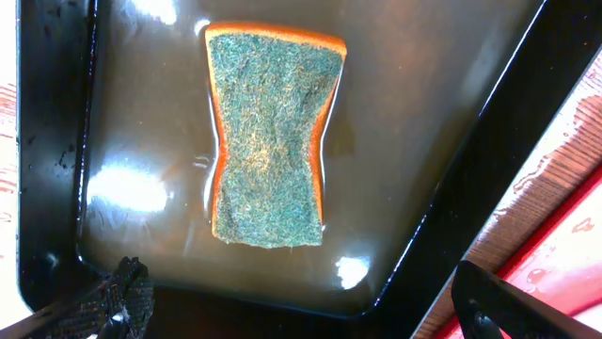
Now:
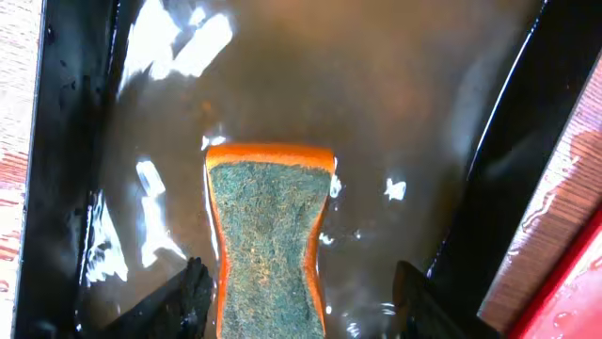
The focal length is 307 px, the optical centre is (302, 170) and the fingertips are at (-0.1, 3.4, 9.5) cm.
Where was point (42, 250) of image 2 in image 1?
[39, 181]
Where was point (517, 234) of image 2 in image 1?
[508, 193]
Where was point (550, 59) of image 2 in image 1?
[573, 13]
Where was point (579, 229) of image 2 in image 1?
[569, 193]
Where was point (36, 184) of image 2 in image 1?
[27, 117]
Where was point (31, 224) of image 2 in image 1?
[25, 160]
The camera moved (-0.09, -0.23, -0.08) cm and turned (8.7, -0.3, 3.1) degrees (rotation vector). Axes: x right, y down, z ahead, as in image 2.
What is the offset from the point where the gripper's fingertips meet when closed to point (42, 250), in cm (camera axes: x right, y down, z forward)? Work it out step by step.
Same point in image 1: (39, 181)
Lens distortion: small
Corrected for the turn = (39, 181) rotated by (-8.7, 0.3, -3.1) degrees = (39, 243)
Parallax in y = 243 − 250 = -7 px, too small to triangulate
Estimated depth ≈ 11.7 cm
Right of the camera = (x − centre x) × depth ÷ focal length = (42 − 302) × 11.7 ÷ 307 = -9.9 cm
Down from the camera = (y − centre y) × depth ÷ focal length = (250 − 170) × 11.7 ÷ 307 = 3.0 cm
From the fingertips = (right, down, depth) − fingertips = (-9.9, 3.0, 11.7) − (-0.1, 3.4, 9.5) = (-9.8, -0.4, 2.2) cm
Between the fingers? no
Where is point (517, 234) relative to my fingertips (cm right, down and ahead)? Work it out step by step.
Same point in image 1: (508, 193)
Lens distortion: small
Corrected for the turn = (508, 193) rotated by (-8.7, 0.3, -3.1) degrees = (517, 229)
Parallax in y = 229 − 234 = -5 px, too small to triangulate
Estimated depth ≈ 12.5 cm
Right of the camera = (x − centre x) × depth ÷ focal length = (517 − 302) × 12.5 ÷ 307 = 8.8 cm
Down from the camera = (y − centre y) × depth ÷ focal length = (234 − 170) × 12.5 ÷ 307 = 2.6 cm
From the fingertips = (right, down, depth) − fingertips = (8.8, 2.6, 12.5) − (-0.1, 3.4, 9.5) = (8.9, -0.8, 3.0) cm
Between the fingers? no
